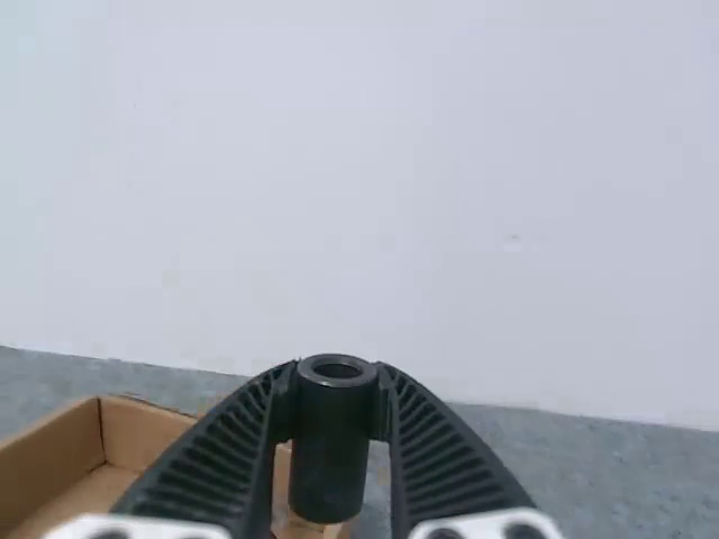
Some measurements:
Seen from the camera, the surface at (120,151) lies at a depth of 13.5 in.
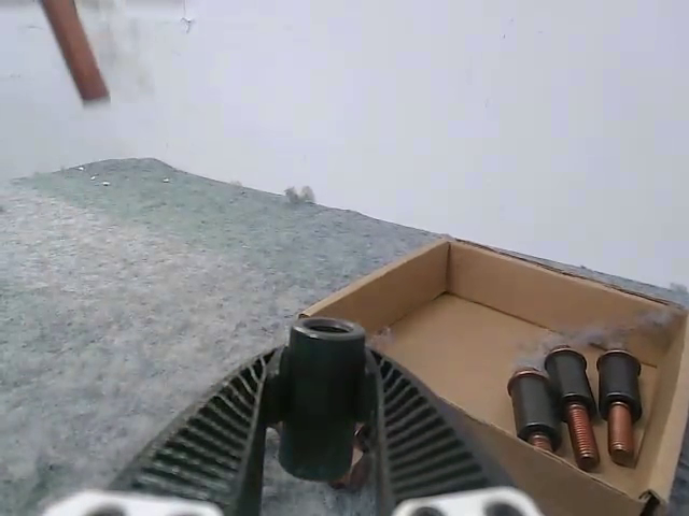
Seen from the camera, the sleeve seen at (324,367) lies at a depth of 4.5 in.
